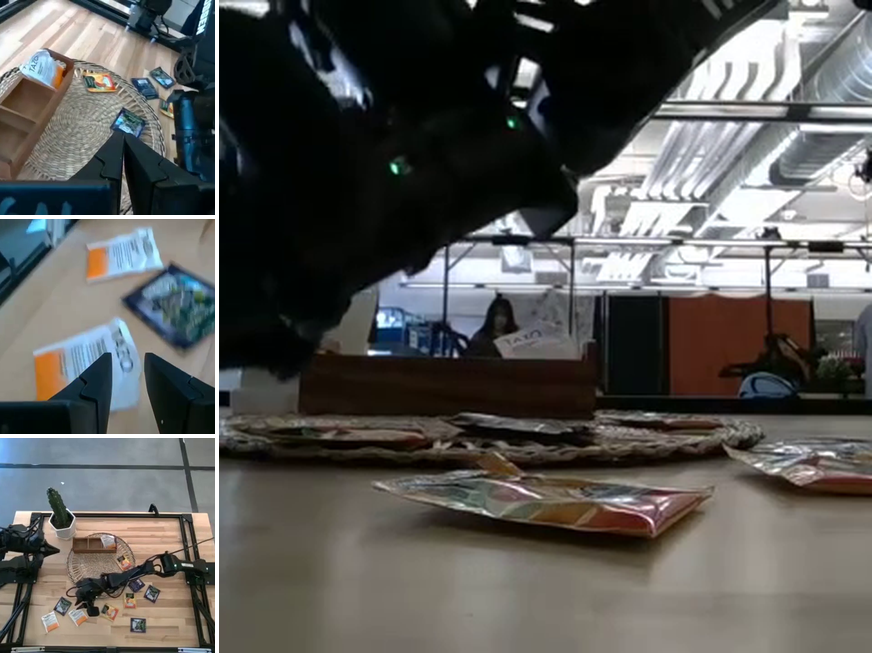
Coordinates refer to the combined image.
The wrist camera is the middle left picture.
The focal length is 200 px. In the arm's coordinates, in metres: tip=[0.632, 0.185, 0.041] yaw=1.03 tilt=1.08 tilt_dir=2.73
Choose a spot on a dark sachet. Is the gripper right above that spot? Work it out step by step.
Dark sachet: at (180, 302)
Where the gripper would land: (136, 375)
Error right in the picture ≈ 0.037 m
Error up in the picture ≈ 0.055 m
Picture right, in the arm's axes = (cos(yaw), sin(yaw)) = (cos(1.03), sin(1.03)) = (0.515, 0.857)
Picture up, in the arm's axes = (-sin(yaw), cos(yaw)) = (-0.857, 0.515)
Move = error right * picture right + error up * picture up = 0.037 * (0.515, 0.857) + 0.055 * (-0.857, 0.515) = (-0.028, 0.060) m
New position = tip + move = (0.632, 0.185) + (-0.028, 0.060) = (0.604, 0.245) m
Length of the move = sqrt((-0.028)^2 + 0.060^2) = 0.066 m
Lined up (within 0.02 m)? 0.066 >= 0.02, so no
